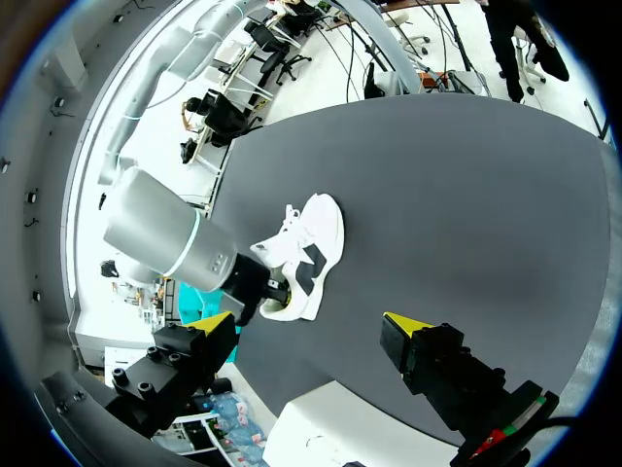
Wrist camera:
The spot at pixel (145, 327) vs the spot at pixel (327, 212), which is nearer the lens?

spot at pixel (327, 212)

The spot at pixel (455, 183) vs the shoe at (309, 243), which is nearer the lens?

spot at pixel (455, 183)

The spot at pixel (331, 118) vs the spot at pixel (290, 83), which is nearer the lens?

spot at pixel (331, 118)

The spot at pixel (335, 201) vs the spot at pixel (206, 144), which is nearer the lens?

spot at pixel (335, 201)

Please determine how far apart the spot at pixel (455, 183) and the shoe at (309, 243) are. Use cm. No need to be exact. Leave out the unit.

33

How much is the distance from the spot at pixel (290, 83) to the spot at pixel (206, 144), in cm? No need to be exact. Leave out the unit.

161

